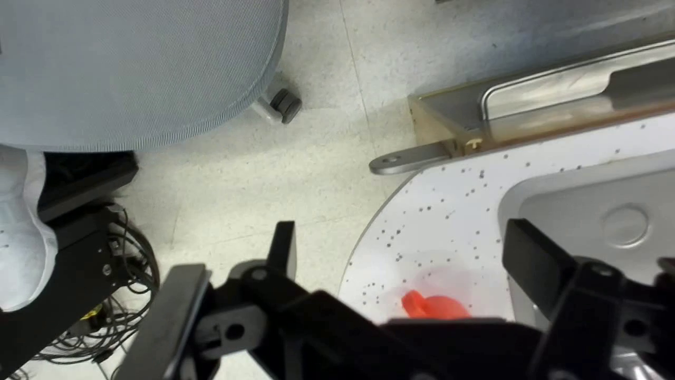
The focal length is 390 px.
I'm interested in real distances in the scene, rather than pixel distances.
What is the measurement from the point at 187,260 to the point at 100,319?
0.305 meters

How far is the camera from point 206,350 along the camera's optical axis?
109mm

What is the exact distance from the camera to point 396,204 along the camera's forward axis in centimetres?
31.4

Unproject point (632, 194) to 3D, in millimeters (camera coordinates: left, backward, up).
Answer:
(-268, -351, -4)

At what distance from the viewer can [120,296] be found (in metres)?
1.076

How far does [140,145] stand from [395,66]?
1.767 feet

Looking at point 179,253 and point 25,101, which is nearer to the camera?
point 25,101

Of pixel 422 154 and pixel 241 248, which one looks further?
pixel 241 248

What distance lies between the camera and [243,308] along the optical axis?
0.110m

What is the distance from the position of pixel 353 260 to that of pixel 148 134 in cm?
29.7

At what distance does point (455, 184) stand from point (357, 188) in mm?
608

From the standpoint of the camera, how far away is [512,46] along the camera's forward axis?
0.773 metres

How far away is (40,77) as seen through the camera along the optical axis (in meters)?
0.425

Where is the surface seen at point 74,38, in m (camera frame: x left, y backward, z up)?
(0.278, -0.410, 0.161)

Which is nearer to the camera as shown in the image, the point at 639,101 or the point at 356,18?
the point at 639,101

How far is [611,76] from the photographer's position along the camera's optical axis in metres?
0.374

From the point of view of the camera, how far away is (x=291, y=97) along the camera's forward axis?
838mm
